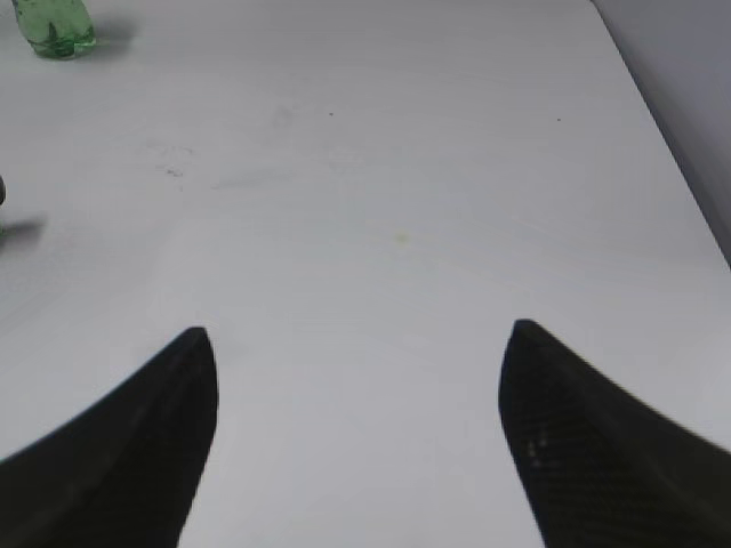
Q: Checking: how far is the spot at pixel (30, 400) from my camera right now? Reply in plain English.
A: The spot at pixel (30, 400) sits about 31.9 centimetres away.
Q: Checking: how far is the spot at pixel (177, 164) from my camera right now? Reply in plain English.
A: The spot at pixel (177, 164) sits about 43.6 centimetres away.
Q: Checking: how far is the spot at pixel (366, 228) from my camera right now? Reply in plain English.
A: The spot at pixel (366, 228) sits about 40.4 centimetres away.
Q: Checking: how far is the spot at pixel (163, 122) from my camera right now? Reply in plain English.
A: The spot at pixel (163, 122) sits about 46.5 centimetres away.
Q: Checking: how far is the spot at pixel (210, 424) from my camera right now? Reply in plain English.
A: The spot at pixel (210, 424) sits about 11.5 centimetres away.
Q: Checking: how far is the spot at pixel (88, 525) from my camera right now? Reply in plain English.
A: The spot at pixel (88, 525) sits about 6.5 centimetres away.
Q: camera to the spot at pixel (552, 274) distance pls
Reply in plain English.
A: 38.6 centimetres from the camera.
